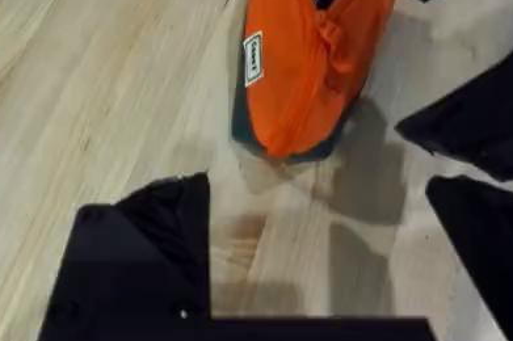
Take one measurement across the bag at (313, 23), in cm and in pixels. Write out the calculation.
Real span ≈ 9.6 cm
Edges: (248, 5), (376, 42)
Span in the image = √((376 − 248)² + (42 − 5)²) = 133 px
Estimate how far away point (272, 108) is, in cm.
31.7
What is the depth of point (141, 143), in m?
0.363
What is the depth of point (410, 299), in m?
0.330
